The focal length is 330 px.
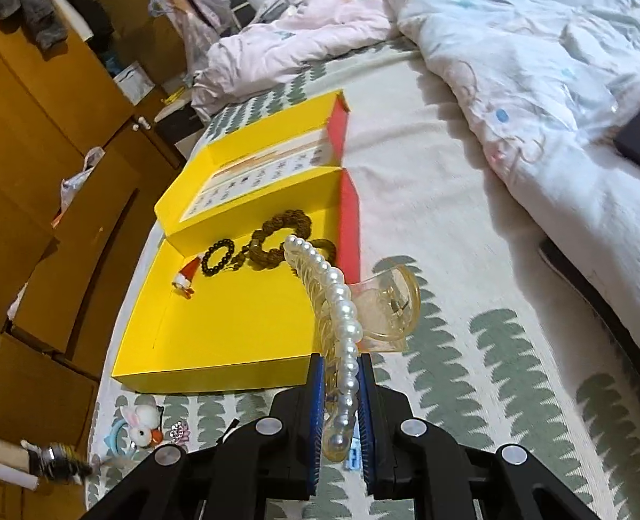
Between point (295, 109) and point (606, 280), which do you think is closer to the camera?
point (606, 280)

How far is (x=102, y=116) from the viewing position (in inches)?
49.02

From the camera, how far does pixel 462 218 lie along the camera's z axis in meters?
0.348

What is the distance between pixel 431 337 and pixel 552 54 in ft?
1.517

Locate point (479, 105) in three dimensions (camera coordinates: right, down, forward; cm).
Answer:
(21.4, -21.8, 38.2)

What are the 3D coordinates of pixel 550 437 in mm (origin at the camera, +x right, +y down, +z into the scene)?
(179, 137, 184)

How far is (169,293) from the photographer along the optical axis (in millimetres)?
501

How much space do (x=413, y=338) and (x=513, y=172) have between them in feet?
0.689

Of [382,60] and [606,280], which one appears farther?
[382,60]

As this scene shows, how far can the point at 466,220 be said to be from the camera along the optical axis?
34.5cm

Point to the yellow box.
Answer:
[216, 324]

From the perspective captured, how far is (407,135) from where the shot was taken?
47.6 centimetres

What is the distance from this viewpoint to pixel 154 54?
147.1cm

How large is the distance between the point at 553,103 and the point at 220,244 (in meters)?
0.527

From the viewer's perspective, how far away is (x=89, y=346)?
947 millimetres

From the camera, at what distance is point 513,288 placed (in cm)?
27.8

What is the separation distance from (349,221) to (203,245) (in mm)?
282

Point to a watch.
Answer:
(54, 462)

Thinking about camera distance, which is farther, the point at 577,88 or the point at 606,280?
the point at 577,88
